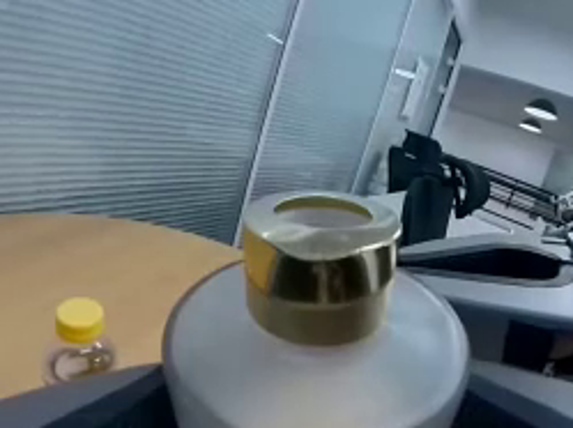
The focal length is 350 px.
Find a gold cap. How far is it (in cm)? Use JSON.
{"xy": [321, 251], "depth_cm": 6.2}
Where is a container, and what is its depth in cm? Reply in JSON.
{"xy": [316, 369], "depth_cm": 7.0}
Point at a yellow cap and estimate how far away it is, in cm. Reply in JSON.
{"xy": [79, 316], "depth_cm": 24.3}
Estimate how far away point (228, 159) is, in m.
1.22
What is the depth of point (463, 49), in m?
3.70
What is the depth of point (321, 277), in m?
0.06
